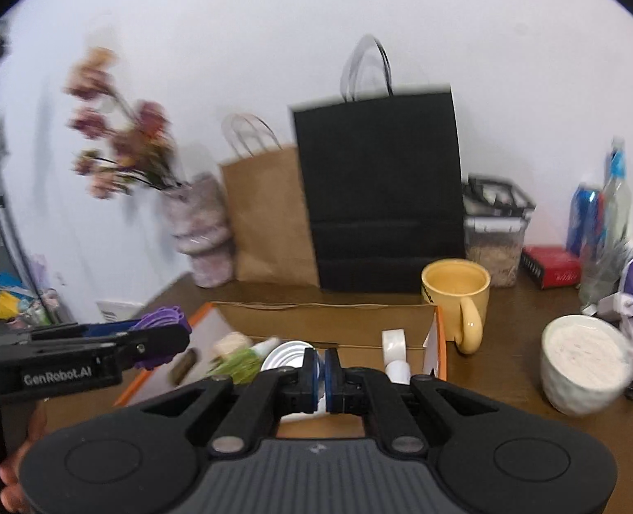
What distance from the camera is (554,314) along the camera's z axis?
35.7 centimetres

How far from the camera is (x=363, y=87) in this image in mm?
486

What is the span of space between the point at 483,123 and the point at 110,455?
59.3 cm

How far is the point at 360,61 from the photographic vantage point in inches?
18.27

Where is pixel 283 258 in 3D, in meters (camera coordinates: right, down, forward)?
(-0.065, 0.002, 0.601)

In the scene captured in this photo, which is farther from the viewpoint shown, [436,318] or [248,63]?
[248,63]

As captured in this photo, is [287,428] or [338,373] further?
[287,428]

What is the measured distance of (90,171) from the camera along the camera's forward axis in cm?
59.8

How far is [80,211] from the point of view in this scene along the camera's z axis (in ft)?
3.05

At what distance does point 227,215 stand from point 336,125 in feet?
1.10

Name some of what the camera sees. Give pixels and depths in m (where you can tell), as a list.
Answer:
- yellow mug [456, 290]
- white tape roll [395, 343]: 0.334 m
- cap [163, 318]
- white bowl [582, 365]
- box [318, 309]: 0.395 m
- thin white round lid [283, 357]

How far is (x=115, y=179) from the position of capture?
53.8cm

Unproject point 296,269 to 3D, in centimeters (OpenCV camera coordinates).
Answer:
(-3.9, 2.4, 59.2)

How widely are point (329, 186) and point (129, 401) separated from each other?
42.0 centimetres

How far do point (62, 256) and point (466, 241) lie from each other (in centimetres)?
166.0

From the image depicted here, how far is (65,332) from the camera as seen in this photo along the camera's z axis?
6.47 inches

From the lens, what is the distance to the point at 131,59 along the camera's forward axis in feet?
1.92

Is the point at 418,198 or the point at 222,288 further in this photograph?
the point at 222,288
